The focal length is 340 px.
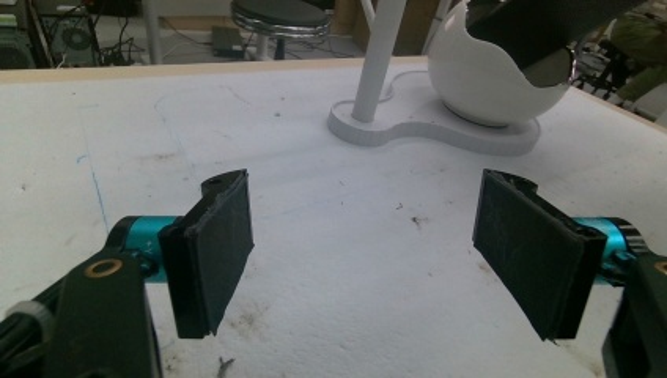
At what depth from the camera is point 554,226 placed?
0.076m

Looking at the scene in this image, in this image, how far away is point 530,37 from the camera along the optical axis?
0.930ft

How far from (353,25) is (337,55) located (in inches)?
21.79

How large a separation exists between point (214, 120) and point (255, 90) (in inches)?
2.81

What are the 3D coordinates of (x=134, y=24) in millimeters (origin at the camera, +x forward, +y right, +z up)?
(2006, -1180, 975)

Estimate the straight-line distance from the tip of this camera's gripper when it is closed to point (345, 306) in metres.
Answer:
0.078

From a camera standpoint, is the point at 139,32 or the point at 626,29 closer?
the point at 139,32

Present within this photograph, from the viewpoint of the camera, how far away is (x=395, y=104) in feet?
1.117

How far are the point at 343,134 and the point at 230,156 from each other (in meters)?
0.097

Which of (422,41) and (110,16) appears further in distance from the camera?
(422,41)

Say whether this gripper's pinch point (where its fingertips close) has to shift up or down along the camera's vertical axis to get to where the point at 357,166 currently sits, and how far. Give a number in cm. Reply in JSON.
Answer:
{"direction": "up", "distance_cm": 2.5}

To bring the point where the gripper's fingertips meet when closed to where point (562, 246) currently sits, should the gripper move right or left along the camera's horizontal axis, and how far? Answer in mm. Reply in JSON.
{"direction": "right", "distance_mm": 40}

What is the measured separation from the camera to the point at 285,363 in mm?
145

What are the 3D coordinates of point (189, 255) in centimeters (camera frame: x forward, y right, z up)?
(6.7, -2.8, -1.3)

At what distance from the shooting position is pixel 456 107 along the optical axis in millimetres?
334

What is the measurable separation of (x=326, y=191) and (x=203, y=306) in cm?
17.0

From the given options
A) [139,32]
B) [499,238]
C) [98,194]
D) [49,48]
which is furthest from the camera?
[139,32]

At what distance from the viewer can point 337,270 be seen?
18.8 cm

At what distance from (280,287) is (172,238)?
0.113m

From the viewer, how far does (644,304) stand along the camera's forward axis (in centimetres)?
6.1

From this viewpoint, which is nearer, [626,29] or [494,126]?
[494,126]

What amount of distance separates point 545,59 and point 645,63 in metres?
2.973

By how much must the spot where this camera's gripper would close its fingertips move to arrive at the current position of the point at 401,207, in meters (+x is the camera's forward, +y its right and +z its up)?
(0.127, 0.038, -0.005)

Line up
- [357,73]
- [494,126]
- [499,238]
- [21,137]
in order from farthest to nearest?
[357,73]
[494,126]
[21,137]
[499,238]

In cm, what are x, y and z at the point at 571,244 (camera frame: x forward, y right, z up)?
(7.0, 5.0, -1.2)

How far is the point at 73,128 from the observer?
23.9 centimetres

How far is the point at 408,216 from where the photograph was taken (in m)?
0.234
